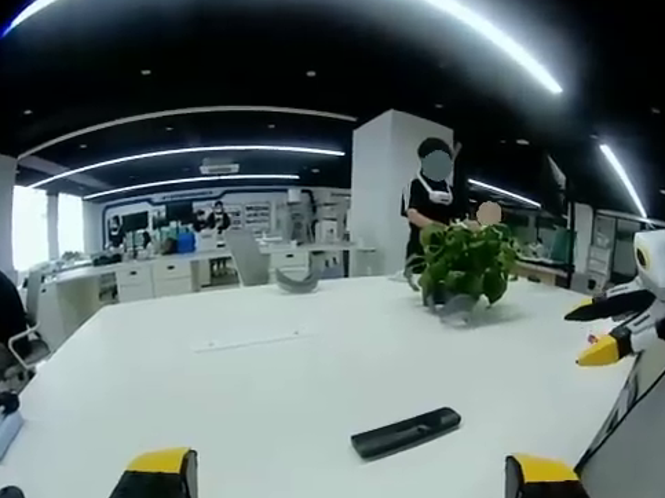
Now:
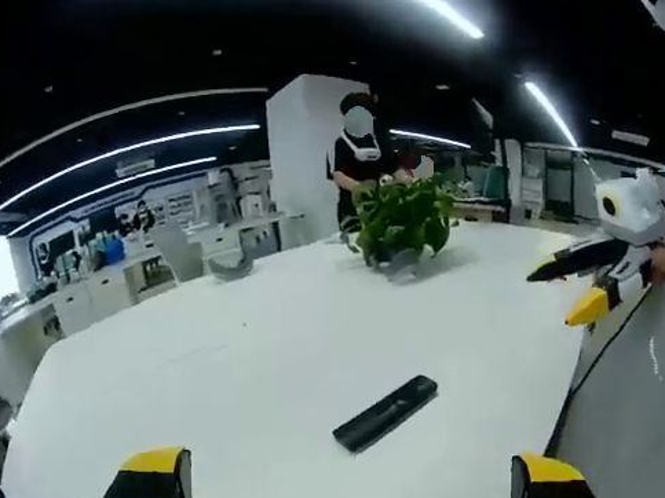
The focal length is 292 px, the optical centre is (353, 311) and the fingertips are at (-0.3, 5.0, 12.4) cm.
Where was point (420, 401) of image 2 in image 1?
[442, 429]
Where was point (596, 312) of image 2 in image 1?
[605, 358]
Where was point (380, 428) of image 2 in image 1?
[398, 444]
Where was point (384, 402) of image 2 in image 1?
[406, 423]
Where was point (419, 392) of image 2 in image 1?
[442, 423]
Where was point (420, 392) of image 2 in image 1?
[443, 423]
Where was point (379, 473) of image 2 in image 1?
[387, 485]
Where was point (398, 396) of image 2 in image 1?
[422, 421]
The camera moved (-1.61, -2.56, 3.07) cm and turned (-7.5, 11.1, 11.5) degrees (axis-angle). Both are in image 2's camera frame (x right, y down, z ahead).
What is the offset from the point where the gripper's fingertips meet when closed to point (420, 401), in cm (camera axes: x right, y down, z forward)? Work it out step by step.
Same point in image 1: (442, 429)
Lens distortion: too large to triangulate
Estimated depth ~ 35.3 cm
Right of the camera ~ 8.6 cm
Down from the camera ~ 11.4 cm
Offset = (right, down, depth) - fingertips = (8.6, 11.4, 35.3) - (-0.3, 5.0, 12.4) = (8.9, 6.4, 22.9) cm
Between the fingers? no
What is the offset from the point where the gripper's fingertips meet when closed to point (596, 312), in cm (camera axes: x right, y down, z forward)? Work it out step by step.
Same point in image 1: (605, 358)
Lens distortion: too large to triangulate
Estimated depth ~ 20.4 cm
Right of the camera ~ 23.0 cm
Down from the camera ~ 0.1 cm
Offset = (right, down, depth) - fingertips = (23.0, 0.1, 20.4) - (-0.3, 5.0, 12.4) = (23.3, -4.9, 8.0) cm
Between the fingers? no
